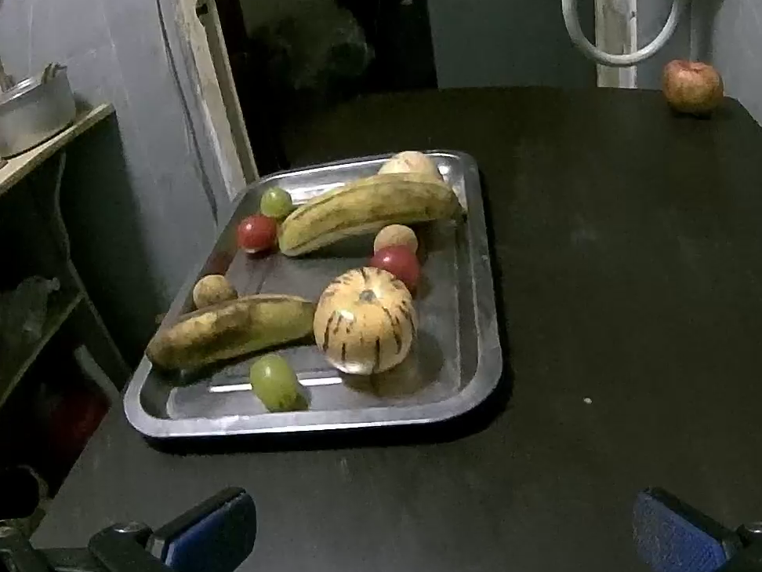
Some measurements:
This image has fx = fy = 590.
Question: If I drag the white hose seen at x=583, y=42 straight toward the reddish fruit seen at x=256, y=230, which way does it move in the image, left or right?
Answer: Left

Question: If the wrist camera were rolled a full turn about its viewing axis before the shot, which side of the reddish fruit seen at x=256, y=230 would the white hose seen at x=583, y=42 appear on, left or right?
Answer: Right

Question: Reading the image from its top edge downward, does the reddish fruit seen at x=256, y=230 come before the white hose seen at x=583, y=42?
Answer: No

